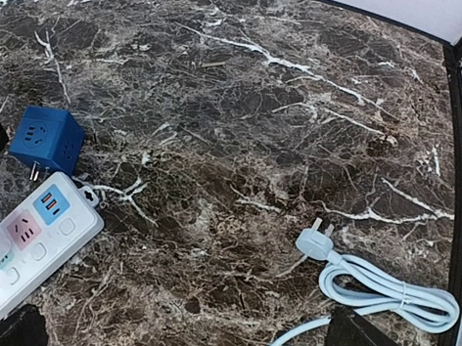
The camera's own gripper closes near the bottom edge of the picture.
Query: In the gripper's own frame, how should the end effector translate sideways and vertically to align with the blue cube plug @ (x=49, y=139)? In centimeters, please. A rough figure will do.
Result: 14 cm to the left, 4 cm down
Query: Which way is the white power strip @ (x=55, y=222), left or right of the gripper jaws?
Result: left
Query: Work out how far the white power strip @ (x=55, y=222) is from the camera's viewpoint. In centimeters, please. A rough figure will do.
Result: 33 cm
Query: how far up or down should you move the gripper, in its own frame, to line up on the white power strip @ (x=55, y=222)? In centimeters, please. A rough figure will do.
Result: 11 cm down
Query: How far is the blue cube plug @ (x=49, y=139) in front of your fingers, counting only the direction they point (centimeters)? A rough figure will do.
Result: 24 cm
